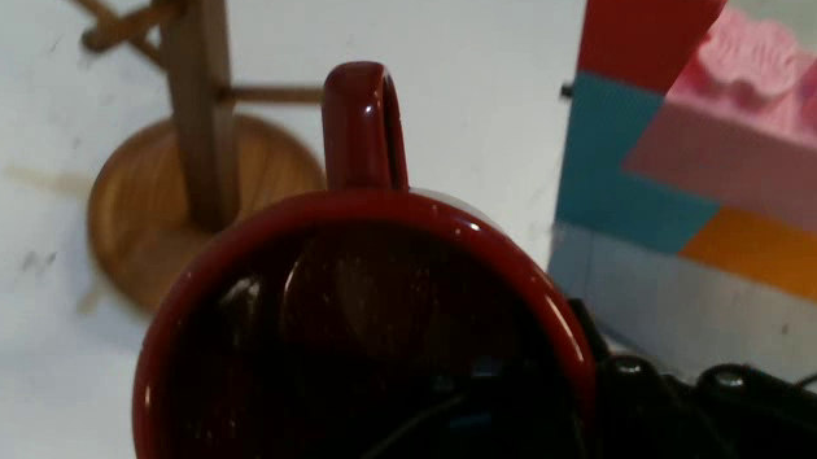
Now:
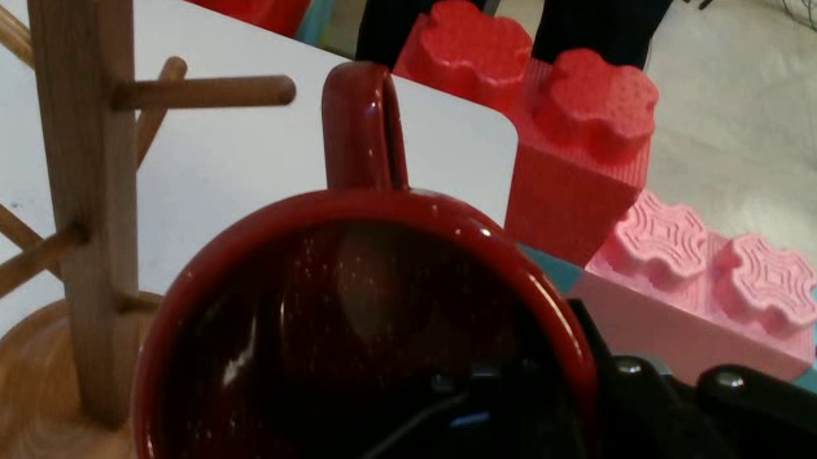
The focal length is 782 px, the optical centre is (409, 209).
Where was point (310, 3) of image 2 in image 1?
out of view
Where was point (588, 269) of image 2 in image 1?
[669, 96]
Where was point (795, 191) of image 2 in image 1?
out of view
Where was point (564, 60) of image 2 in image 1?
out of view
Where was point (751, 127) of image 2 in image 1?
out of view
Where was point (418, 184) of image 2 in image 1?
[492, 0]
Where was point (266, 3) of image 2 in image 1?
out of view
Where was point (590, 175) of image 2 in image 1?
out of view
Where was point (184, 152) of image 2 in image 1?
out of view
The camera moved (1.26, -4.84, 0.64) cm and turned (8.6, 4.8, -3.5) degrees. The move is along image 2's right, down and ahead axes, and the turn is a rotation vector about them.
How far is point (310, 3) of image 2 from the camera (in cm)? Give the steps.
In image 1: out of view, so can't triangulate
Depth ≈ 110.7 cm
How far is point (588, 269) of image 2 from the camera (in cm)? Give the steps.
In image 1: (669, 96)
Lens distortion: small
With the camera's turn undone = (669, 96) rotated by (-8.6, -4.8, 3.5) degrees = (599, 229)
Disparity in y = 229 − 269 = -40 px
Pixels from centre = 229 − 209 = 20 px
Depth = (focal length × move down − pixels from centre × move ahead) ÷ disparity = (782 × (-4.84) − 20 × 0.64) ÷ (-40) = (-3784.88 − 12.8) ÷ (-40) = -3797.68 ÷ (-40) = 94.9 cm
